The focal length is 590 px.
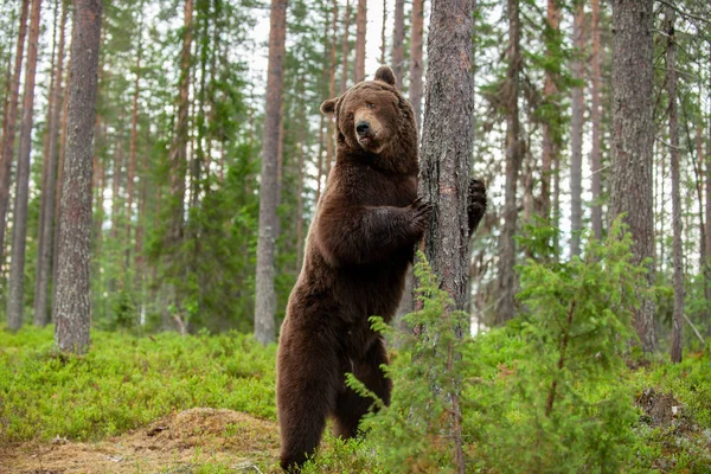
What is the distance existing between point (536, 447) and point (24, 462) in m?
5.44

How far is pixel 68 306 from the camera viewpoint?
10727mm

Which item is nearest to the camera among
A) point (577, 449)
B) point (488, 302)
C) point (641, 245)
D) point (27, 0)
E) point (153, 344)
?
point (577, 449)

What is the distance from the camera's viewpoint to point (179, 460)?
5.84 meters

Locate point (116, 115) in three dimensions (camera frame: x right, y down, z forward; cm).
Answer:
(-1355, -689, 3362)

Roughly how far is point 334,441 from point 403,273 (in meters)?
1.73

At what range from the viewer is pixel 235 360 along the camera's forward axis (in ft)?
33.8

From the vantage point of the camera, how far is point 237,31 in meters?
27.5

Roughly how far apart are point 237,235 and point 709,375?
14.7 metres

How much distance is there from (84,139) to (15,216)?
13491 mm

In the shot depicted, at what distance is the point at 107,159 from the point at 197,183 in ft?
54.5

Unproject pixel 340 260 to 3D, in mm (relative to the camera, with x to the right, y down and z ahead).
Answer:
(-123, 192, 4922)

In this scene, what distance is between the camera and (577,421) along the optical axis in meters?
2.95

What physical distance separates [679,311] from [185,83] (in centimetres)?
1542

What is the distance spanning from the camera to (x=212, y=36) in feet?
65.7

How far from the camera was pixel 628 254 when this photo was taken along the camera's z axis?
9.26 feet

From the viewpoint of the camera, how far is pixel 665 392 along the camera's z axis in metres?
6.58

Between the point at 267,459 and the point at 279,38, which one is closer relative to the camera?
the point at 267,459

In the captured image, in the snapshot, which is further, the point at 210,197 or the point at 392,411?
the point at 210,197

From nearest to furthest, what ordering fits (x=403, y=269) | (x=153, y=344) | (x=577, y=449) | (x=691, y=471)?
1. (x=577, y=449)
2. (x=691, y=471)
3. (x=403, y=269)
4. (x=153, y=344)

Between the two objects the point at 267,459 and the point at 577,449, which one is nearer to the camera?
the point at 577,449

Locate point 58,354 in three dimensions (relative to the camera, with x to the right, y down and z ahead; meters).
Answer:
(-5.07, 2.01, 10.12)

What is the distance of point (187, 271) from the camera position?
60.3 ft
